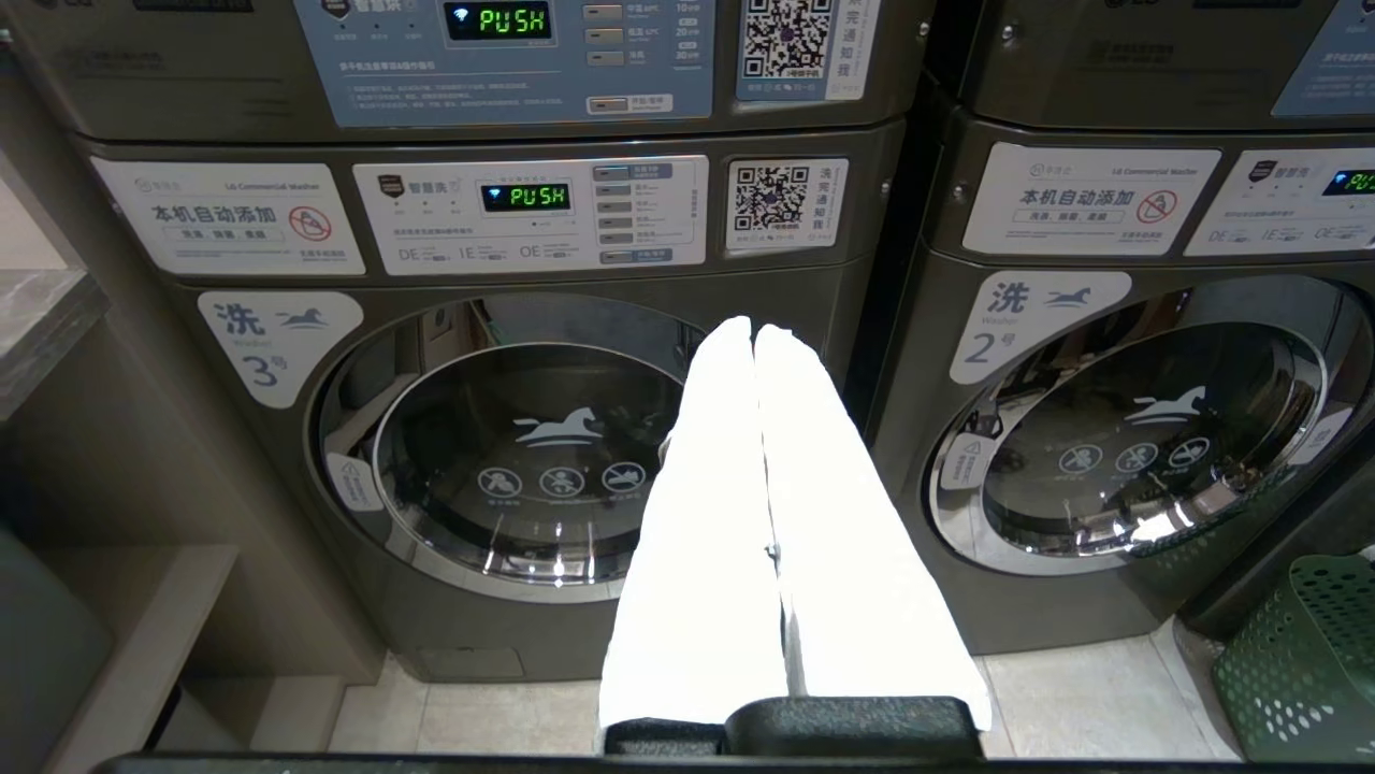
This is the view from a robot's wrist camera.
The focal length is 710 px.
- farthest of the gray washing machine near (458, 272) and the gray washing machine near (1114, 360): the gray washing machine near (1114, 360)
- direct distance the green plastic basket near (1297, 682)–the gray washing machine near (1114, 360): 26.8 inches
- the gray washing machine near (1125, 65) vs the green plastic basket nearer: the gray washing machine
